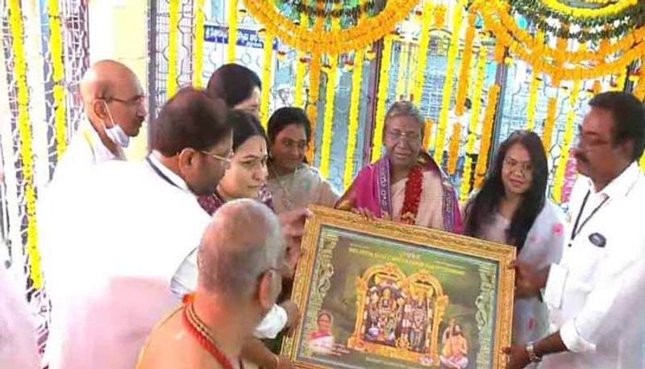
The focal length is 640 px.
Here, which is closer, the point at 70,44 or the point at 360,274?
the point at 360,274

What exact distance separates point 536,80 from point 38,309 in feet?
11.8

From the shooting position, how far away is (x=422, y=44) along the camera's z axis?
4.33 metres

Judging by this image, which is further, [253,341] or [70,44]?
[70,44]

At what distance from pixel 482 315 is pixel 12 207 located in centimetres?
302

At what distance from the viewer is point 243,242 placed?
148 cm

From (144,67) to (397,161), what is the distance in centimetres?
242

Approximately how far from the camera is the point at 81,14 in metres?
4.25

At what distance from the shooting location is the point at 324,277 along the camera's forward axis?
8.26 feet

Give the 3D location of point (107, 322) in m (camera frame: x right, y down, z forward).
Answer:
(-0.69, 0.44, 2.07)

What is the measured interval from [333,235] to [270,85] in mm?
2221

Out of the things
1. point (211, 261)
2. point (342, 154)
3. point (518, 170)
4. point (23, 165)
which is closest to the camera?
point (211, 261)

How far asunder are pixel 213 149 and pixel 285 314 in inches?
24.5

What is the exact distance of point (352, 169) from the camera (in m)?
4.64

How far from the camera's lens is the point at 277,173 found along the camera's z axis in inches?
127

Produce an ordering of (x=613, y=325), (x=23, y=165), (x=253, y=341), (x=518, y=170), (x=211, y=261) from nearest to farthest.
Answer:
1. (x=211, y=261)
2. (x=253, y=341)
3. (x=613, y=325)
4. (x=518, y=170)
5. (x=23, y=165)

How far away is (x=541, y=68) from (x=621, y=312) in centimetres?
218

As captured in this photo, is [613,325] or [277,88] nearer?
[613,325]

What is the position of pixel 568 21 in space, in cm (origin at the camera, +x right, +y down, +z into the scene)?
(150, -100, 392)

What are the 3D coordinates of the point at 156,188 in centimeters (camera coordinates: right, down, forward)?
(-51, 1, 197)

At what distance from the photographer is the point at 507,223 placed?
10.1 feet

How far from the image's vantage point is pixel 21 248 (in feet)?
13.6

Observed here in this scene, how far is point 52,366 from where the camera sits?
2357 mm
